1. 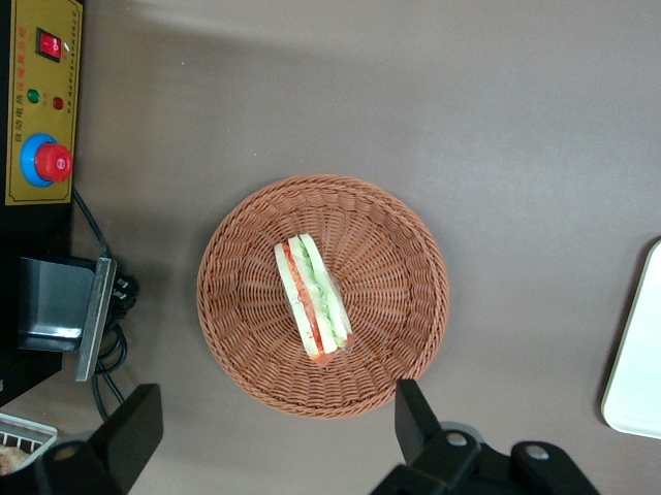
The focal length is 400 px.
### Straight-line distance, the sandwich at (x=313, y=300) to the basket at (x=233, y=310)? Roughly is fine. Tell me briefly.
roughly 5in

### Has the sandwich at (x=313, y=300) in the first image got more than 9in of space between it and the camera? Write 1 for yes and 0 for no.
1

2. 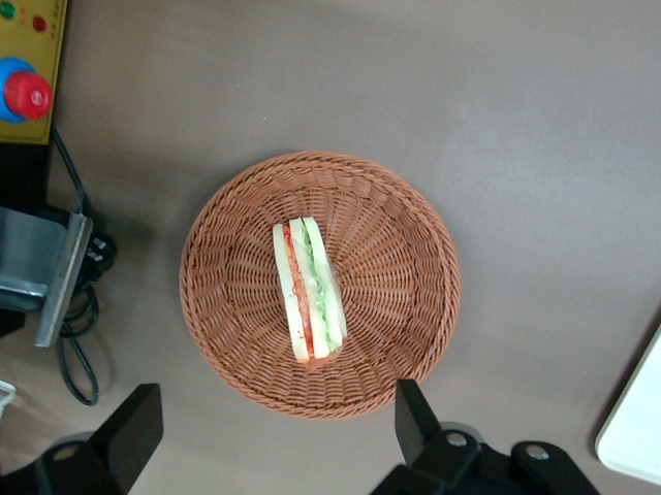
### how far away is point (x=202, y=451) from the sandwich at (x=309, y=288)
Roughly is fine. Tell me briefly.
I'd say 13in.

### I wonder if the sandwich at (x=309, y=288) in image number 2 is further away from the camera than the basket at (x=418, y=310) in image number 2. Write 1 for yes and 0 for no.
0

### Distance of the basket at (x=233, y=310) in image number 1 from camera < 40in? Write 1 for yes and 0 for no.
1

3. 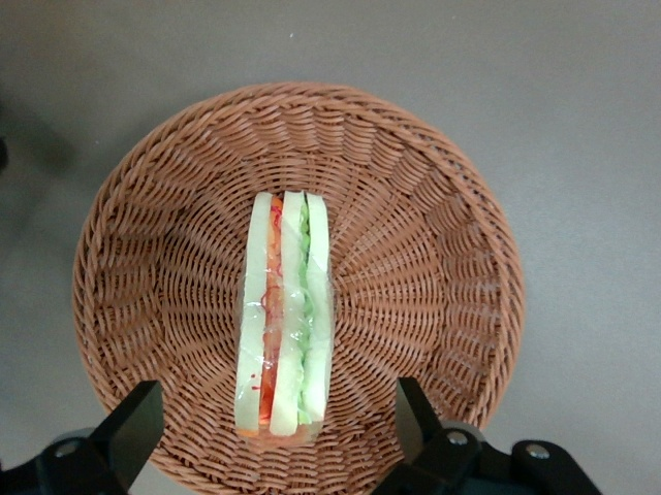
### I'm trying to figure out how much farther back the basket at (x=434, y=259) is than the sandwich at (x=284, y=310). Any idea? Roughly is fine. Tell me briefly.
Estimated 3in.

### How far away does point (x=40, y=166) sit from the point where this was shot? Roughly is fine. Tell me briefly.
Maybe 12in.

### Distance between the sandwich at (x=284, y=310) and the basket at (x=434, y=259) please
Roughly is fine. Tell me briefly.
My estimate is 5in.

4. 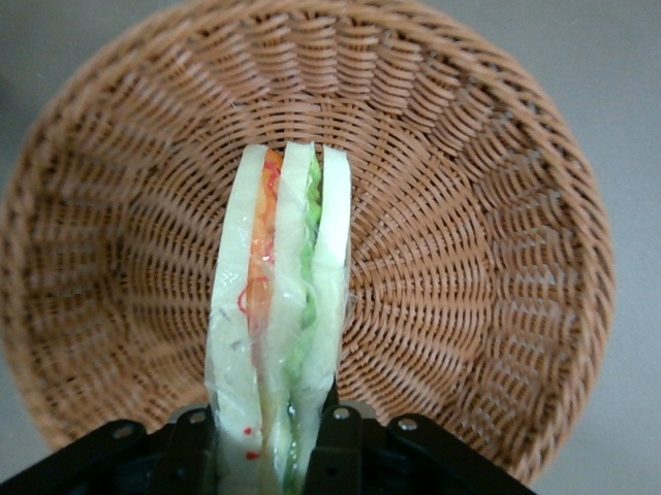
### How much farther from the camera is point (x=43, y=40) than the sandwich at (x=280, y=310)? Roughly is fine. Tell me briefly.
Point (x=43, y=40) sits 4in further back.

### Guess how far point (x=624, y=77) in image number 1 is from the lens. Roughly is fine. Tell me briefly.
Roughly 18in from the viewpoint.

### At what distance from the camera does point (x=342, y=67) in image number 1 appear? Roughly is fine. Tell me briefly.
Depth: 19in.

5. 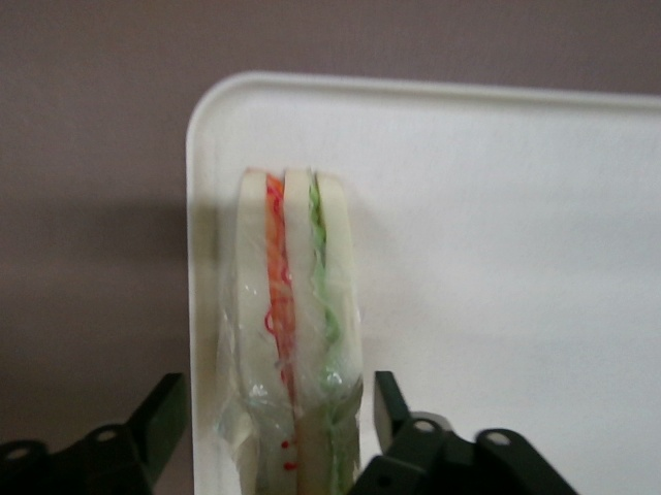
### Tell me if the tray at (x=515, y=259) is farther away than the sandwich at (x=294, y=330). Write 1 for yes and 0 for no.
1

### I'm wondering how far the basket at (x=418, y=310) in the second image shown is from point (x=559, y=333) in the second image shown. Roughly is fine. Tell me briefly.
Close to 7in.

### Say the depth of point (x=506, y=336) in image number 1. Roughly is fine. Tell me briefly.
20in from the camera.

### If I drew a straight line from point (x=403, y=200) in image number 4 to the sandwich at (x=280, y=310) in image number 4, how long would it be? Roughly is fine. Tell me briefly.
Just about 5in.

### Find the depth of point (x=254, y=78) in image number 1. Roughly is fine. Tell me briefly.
That's 19in.

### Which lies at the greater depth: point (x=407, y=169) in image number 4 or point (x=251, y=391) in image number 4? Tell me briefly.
The more distant is point (x=407, y=169) in image number 4.

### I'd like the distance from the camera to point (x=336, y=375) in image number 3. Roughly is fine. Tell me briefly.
Depth: 12in.

